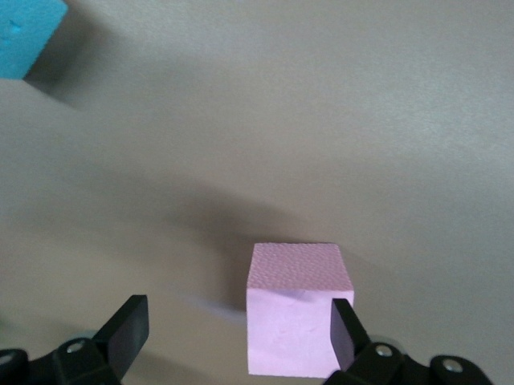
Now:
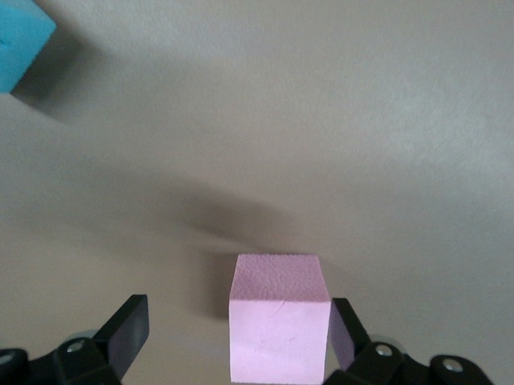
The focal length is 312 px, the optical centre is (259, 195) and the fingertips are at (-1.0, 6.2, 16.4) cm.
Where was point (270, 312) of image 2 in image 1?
[289, 301]
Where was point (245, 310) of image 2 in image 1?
[263, 300]
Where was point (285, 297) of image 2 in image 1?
[305, 285]
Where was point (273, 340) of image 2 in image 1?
[293, 331]
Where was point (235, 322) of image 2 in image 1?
[253, 311]
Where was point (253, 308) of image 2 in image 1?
[271, 297]
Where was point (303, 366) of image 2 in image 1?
[324, 358]
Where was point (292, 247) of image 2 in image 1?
[311, 236]
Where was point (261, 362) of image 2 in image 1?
[280, 354]
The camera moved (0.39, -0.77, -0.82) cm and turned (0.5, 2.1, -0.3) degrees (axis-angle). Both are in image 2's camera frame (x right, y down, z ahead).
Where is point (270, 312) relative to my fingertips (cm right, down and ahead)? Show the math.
Same point in image 1: (289, 301)
Lens distortion: small
Without the rotation = (289, 301) rotated by (-0.5, -2.1, 0.3) degrees = (277, 304)
Parallax in y = 304 - 312 = -8 px, too small to triangulate
Depth by eye ~ 17.9 cm
Right of the camera = (x - centre x) * depth / focal length = (270 - 259) * 17.9 / 312 = 0.6 cm
Down from the camera = (y - centre y) * depth / focal length = (312 - 195) * 17.9 / 312 = 6.7 cm
From the fingertips = (right, down, depth) - fingertips = (0.6, 6.7, 17.9) - (-1.0, 6.2, 16.4) = (1.6, 0.5, 1.5) cm
If I closed now, would that point be between the fingertips? maybe
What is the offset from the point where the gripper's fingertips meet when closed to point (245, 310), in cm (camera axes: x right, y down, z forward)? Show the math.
Same point in image 1: (263, 300)
Lens distortion: small
Without the rotation = (263, 300) rotated by (-0.5, -2.1, 0.3) degrees = (251, 303)
Parallax in y = 303 - 310 = -7 px, too small to triangulate
Depth by eye ~ 18.0 cm
Right of the camera = (x - centre x) * depth / focal length = (245 - 259) * 18.0 / 312 = -0.8 cm
Down from the camera = (y - centre y) * depth / focal length = (310 - 195) * 18.0 / 312 = 6.6 cm
From the fingertips = (right, down, depth) - fingertips = (-0.8, 6.6, 18.0) - (-1.0, 6.2, 16.4) = (0.2, 0.4, 1.6) cm
If I closed now, would that point be between the fingertips? no
